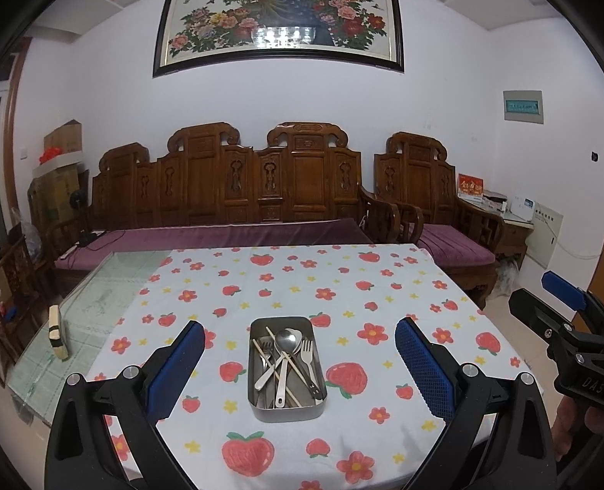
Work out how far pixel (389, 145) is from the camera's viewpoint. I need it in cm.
147.1 centimeters.
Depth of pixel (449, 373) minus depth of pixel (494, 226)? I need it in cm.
-107.1 centimeters.
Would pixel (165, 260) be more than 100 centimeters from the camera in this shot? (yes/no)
No.
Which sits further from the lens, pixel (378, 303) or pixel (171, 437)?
Pixel (378, 303).
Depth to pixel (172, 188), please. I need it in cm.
142.5 centimeters.
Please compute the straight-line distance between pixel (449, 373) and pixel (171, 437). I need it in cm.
41.3 centimeters.
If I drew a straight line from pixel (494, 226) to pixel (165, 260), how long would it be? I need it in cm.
178.0 centimeters.
